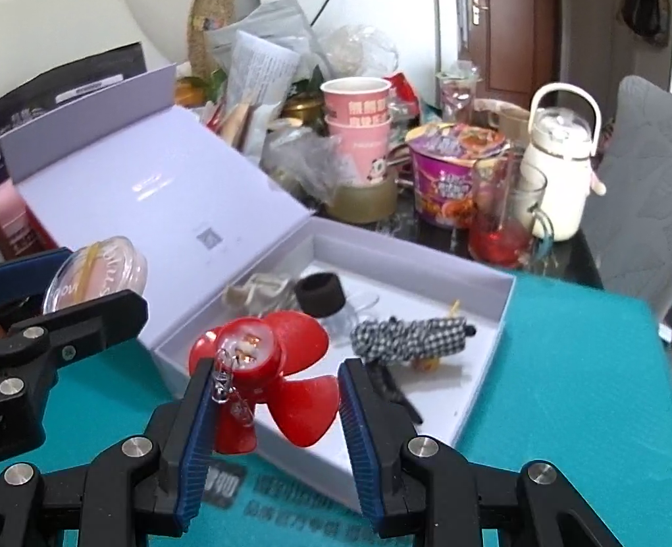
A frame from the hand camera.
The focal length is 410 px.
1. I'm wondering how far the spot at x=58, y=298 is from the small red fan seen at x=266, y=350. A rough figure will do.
11 cm
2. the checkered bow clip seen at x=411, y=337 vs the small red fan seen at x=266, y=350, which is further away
the checkered bow clip
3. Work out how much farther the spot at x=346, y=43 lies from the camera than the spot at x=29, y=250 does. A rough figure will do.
30 cm
